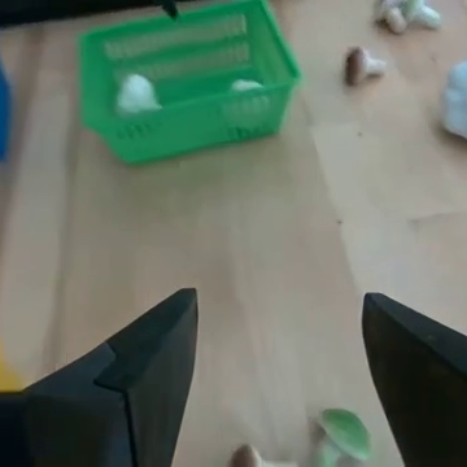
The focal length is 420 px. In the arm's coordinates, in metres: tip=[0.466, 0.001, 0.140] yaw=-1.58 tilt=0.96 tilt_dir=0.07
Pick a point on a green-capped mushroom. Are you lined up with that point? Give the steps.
Green-capped mushroom: at (344, 441)
Where the gripper would land if lowered vertically: (293, 417)
Gap right in the image ≈ 0.023 m
Gap up in the image ≈ -0.016 m
Image right, in the arm's axes = (cos(yaw), sin(yaw)) = (cos(-1.58), sin(-1.58)) = (-0.009, -1.000)
Image up, in the arm's axes = (-sin(yaw), cos(yaw)) = (1.000, -0.009)
Move = gap right × image right + gap up × image up = 0.023 × (-0.009, -1.000) + (-0.016) × (1.000, -0.009) = (-0.016, -0.023) m
Target = tip + move = (0.466, 0.001) + (-0.016, -0.023) = (0.450, -0.022) m
Length of the move = √((-0.016)² + (-0.023)²) = 0.028 m
Lined up (within 0.02 m)? 0.028 ≥ 0.02, so no
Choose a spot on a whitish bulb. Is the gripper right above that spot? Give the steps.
Whitish bulb: at (136, 95)
Where the gripper would land if lowered vertically: (293, 417)
Gap right in the image ≈ -0.105 m
Gap up in the image ≈ 0.225 m
Image right, in the arm's axes = (cos(yaw), sin(yaw)) = (cos(-1.58), sin(-1.58)) = (-0.009, -1.000)
Image up, in the arm's axes = (-sin(yaw), cos(yaw)) = (1.000, -0.009)
Move = gap right × image right + gap up × image up = -0.105 × (-0.009, -1.000) + 0.225 × (1.000, -0.009) = (0.226, 0.103) m
Target = tip + move = (0.466, 0.001) + (0.226, 0.103) = (0.692, 0.104) m
Length of the move = √(0.226² + 0.103²) = 0.248 m
Lined up (within 0.02 m)? 0.248 ≥ 0.02, so no
